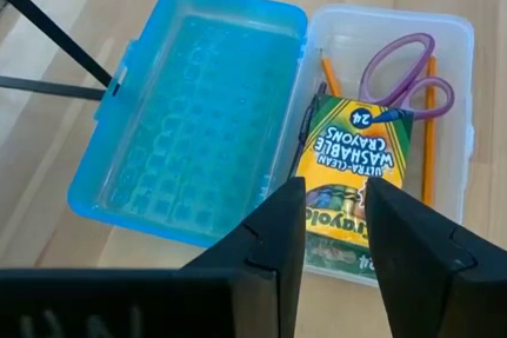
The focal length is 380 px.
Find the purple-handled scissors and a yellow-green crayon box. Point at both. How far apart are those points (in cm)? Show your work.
Purple-handled scissors: at (412, 84), depth ≈ 30.1 cm
Yellow-green crayon box: at (360, 131), depth ≈ 26.2 cm
Difference across the image ≈ 6.1 cm
Depth difference = 30.1 − 26.2 = 3.9 cm
Total distance = √(difference across the image² + depth difference²) = √(6.1² + 3.9²) = 7.2 cm
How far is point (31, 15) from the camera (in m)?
0.249
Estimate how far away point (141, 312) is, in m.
0.035
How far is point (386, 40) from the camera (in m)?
0.332
